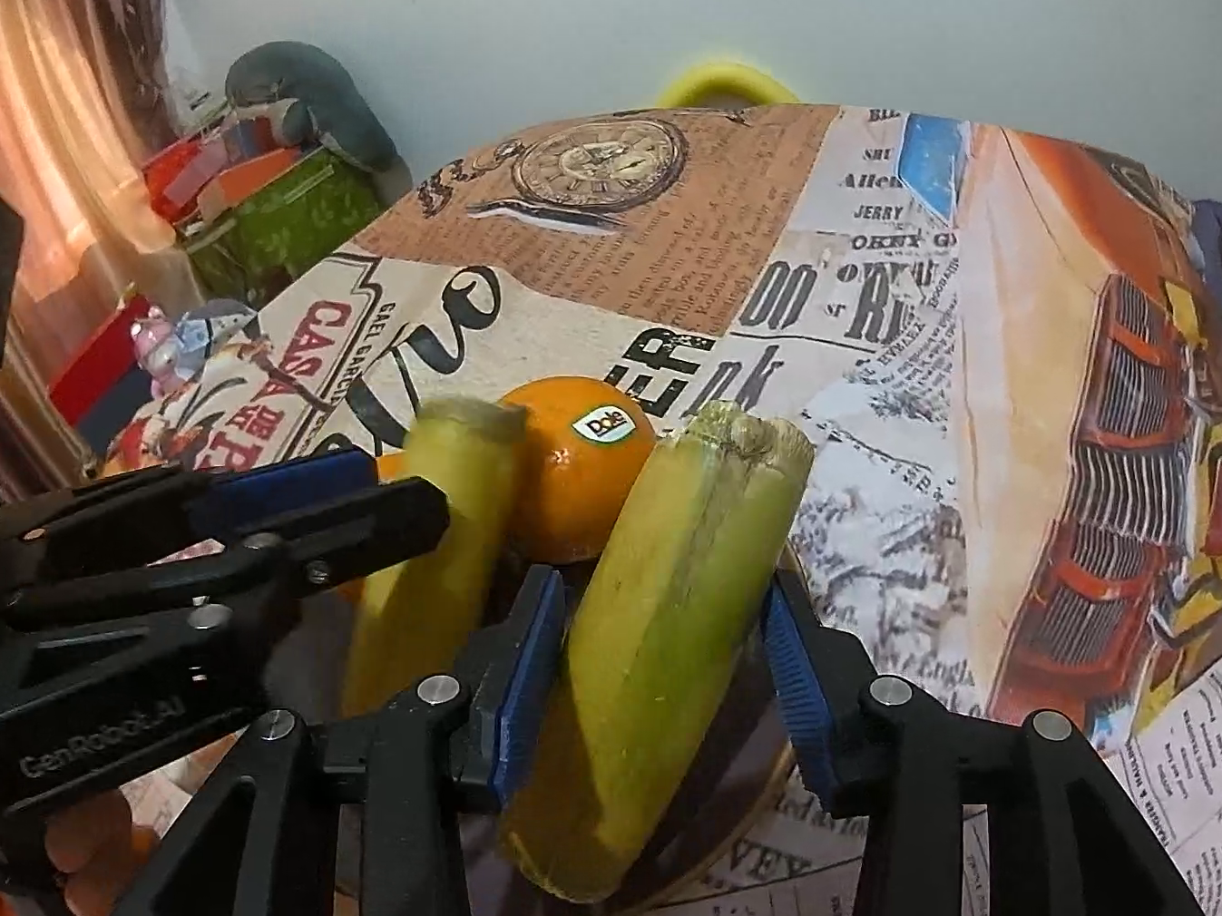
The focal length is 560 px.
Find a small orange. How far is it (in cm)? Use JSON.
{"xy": [588, 439], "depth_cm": 17.1}
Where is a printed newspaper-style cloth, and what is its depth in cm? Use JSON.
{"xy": [1051, 504], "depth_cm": 16.2}
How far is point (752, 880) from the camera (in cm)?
11.5
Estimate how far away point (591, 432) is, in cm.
17.2
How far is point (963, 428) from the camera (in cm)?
19.8
